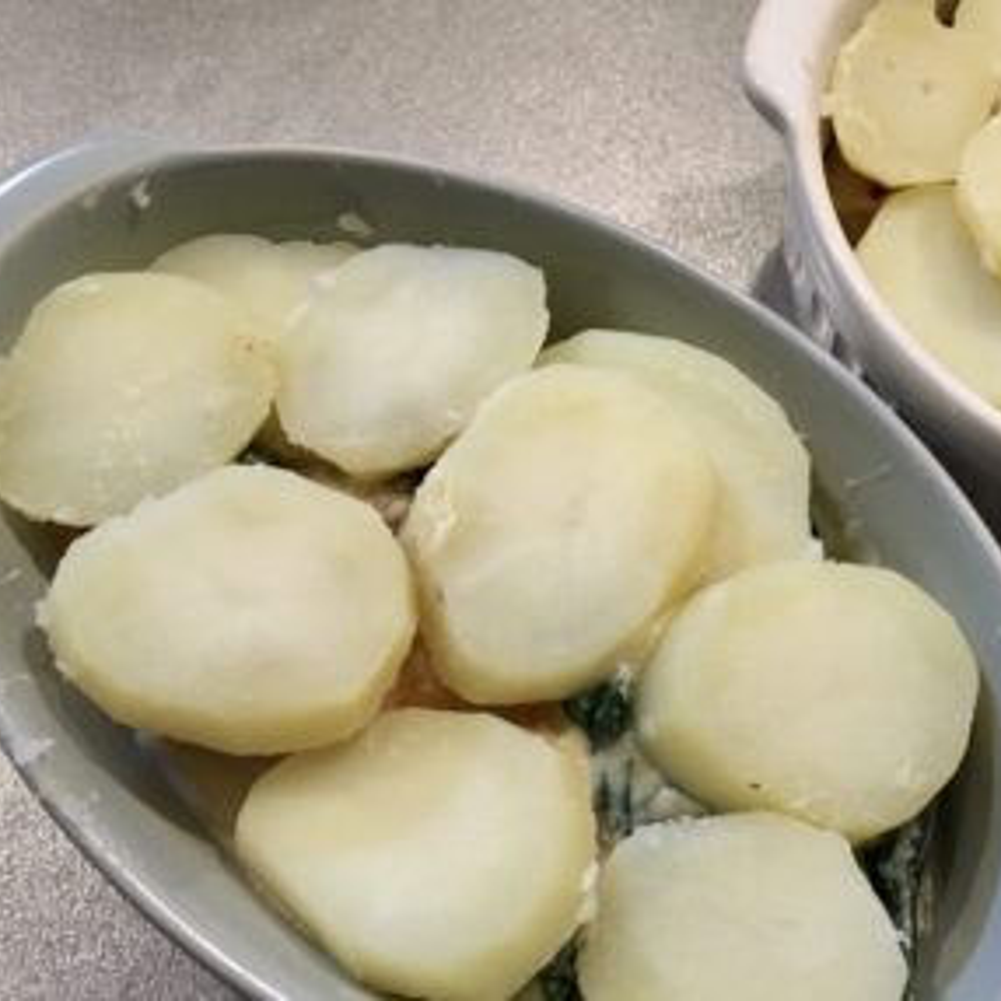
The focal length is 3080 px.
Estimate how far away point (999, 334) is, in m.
0.572
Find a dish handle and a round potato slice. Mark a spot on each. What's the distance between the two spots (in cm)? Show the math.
Dish handle: at (8, 215), depth ≈ 53.0 cm
Round potato slice: at (236, 614), depth ≈ 49.5 cm
Offset in the image plane ≈ 8.1 cm
Depth offset = 53.0 - 49.5 = 3.5 cm
Distance = sqrt(offset in the image plane^2 + depth offset^2) = sqrt(8.1^2 + 3.5^2) = 8.8 cm
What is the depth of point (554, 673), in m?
0.507
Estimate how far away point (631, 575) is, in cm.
51.2
